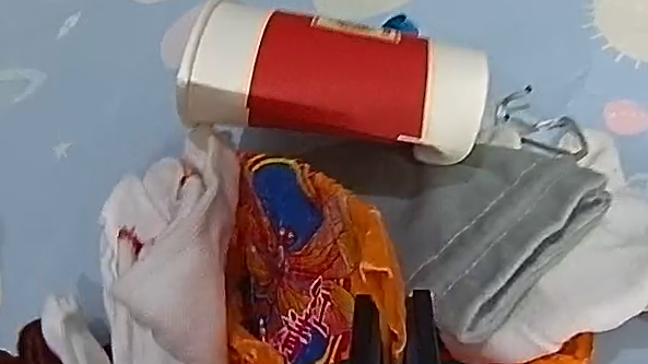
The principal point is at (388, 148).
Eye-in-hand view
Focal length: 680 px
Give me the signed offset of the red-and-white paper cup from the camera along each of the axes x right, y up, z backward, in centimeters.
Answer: (-3.4, 2.2, -18.2)
